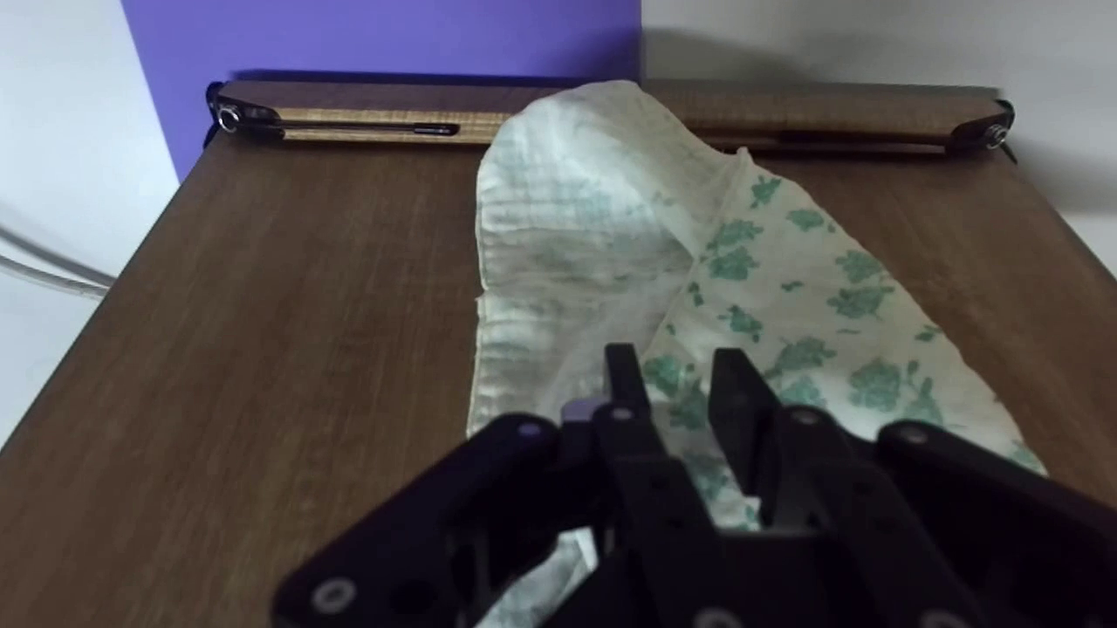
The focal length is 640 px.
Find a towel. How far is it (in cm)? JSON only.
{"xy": [661, 249], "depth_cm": 25.8}
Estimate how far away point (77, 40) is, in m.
0.326
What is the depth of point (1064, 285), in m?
0.257
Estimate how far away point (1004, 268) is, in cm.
26.4
